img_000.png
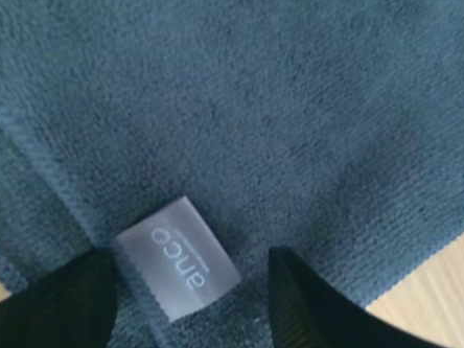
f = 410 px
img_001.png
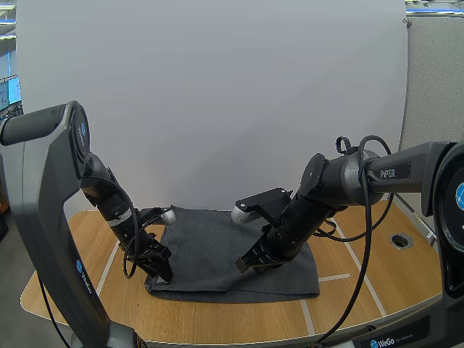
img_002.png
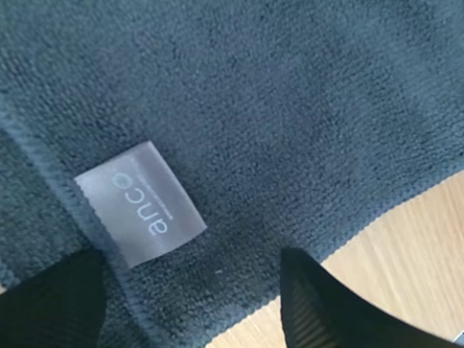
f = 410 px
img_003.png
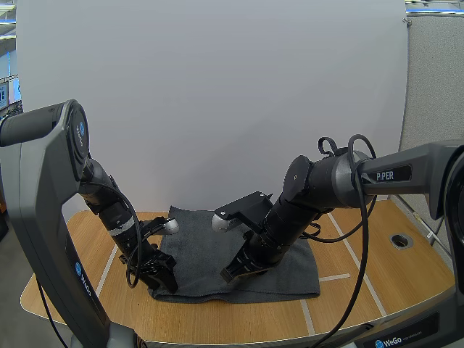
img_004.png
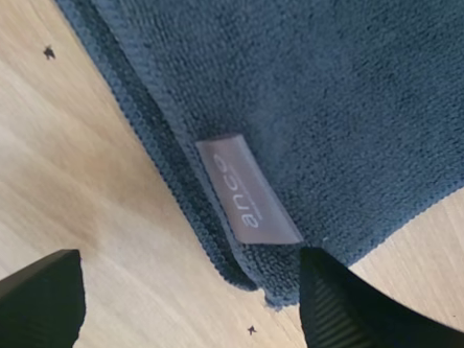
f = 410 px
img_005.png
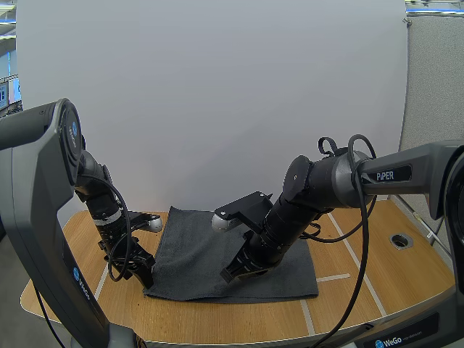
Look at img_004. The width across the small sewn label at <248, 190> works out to 0.017 meters.
